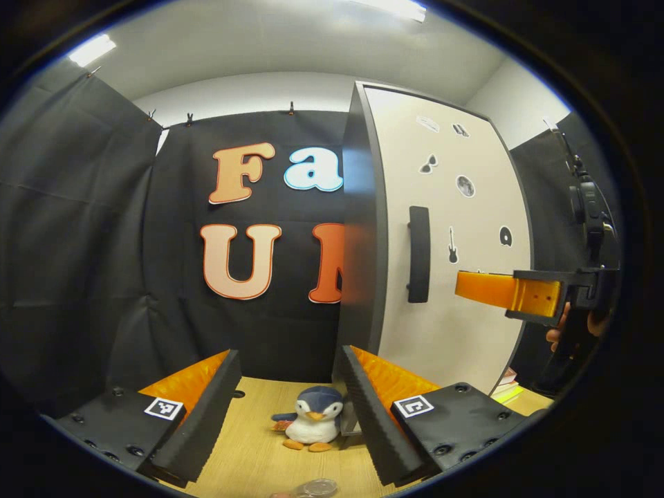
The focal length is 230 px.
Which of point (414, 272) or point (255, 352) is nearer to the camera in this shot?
point (414, 272)

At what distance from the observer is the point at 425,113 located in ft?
1.136

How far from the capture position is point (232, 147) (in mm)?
795

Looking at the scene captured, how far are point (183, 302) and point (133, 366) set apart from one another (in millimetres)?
395

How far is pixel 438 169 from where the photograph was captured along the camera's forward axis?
32.7 centimetres

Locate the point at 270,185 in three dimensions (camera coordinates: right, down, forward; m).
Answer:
(-0.228, -0.280, 0.778)

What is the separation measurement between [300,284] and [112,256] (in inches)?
28.07

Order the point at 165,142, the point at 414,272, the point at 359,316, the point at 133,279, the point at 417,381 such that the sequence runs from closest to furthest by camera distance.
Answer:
the point at 417,381 < the point at 414,272 < the point at 359,316 < the point at 133,279 < the point at 165,142

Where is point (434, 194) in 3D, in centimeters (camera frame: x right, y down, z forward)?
(17.0, -9.9, 32.0)

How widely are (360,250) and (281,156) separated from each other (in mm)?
620

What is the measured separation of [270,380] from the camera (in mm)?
693

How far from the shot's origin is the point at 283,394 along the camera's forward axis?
1.930 ft

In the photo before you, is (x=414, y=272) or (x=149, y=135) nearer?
(x=414, y=272)

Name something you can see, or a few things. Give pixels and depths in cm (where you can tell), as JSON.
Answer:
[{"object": "plush penguin", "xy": [313, 418]}, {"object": "handle", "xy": [418, 254], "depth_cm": 28.0}, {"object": "small round clear disc", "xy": [317, 487]}, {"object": "table", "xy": [261, 456]}, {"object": "cabinet", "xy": [362, 228]}]

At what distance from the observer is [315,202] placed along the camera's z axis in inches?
30.62

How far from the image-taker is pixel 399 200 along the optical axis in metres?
0.316

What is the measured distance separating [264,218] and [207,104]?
918 millimetres

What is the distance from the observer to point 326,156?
83.3 centimetres
